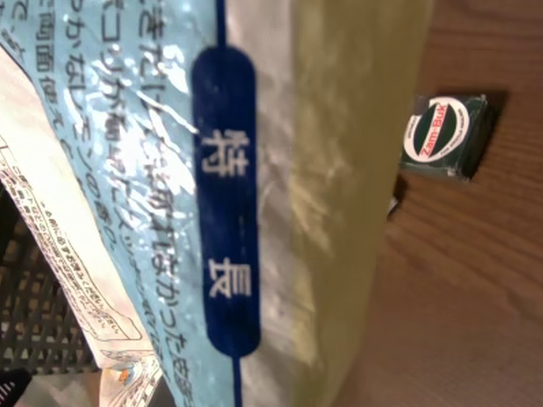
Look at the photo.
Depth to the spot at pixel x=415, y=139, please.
0.383 m
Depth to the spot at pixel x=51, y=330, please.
0.566 m
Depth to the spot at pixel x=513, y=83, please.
0.361 m
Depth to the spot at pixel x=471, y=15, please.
0.407 m
